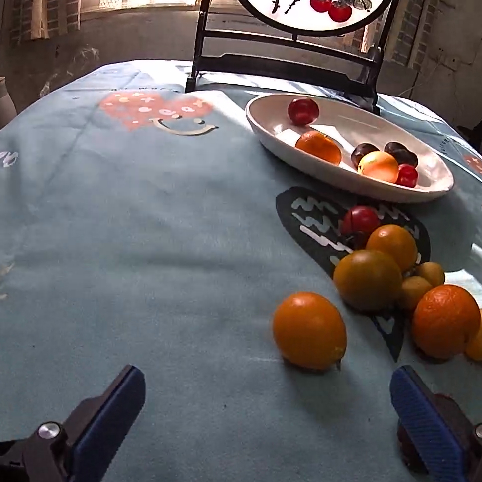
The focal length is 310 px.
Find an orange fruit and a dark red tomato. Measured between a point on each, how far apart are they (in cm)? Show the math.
Orange fruit: at (309, 332), depth ≈ 13.7 cm
Dark red tomato: at (304, 109), depth ≈ 33.1 cm
Offset across the image ≈ 23.3 cm
Depth offset = 33.1 - 13.7 = 19.4 cm
Straight-line distance = √(offset across the image² + depth offset²) = √(23.3² + 19.4²) = 30.3 cm
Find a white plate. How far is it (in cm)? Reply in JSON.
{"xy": [350, 125], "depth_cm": 39.9}
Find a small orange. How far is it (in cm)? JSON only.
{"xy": [315, 143], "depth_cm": 25.0}
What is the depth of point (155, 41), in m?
0.812
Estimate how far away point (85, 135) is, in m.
0.261
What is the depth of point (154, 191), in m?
0.224
